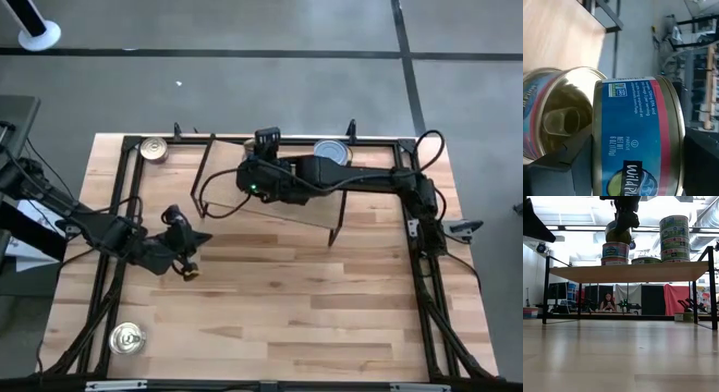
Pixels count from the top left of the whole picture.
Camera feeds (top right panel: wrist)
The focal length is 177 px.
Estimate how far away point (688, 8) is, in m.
4.534
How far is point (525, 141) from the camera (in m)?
0.121
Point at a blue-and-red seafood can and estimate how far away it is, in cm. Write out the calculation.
Pixel: (635, 136)
Endpoints: (594, 135), (684, 135)
Span in the image = 684 - 594 = 90 px
True span ≈ 4.3 cm
Depth = focal length × true span / span in the image = 177 × 4.3 / 90 = 8.5 cm
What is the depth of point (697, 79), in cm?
295.8
